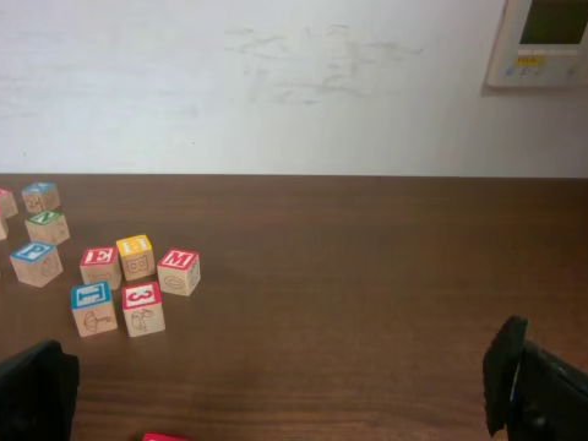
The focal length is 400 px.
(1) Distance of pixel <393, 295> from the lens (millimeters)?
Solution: Approximately 388 millimetres.
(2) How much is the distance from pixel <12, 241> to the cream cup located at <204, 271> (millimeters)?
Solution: No cream cup in this image.
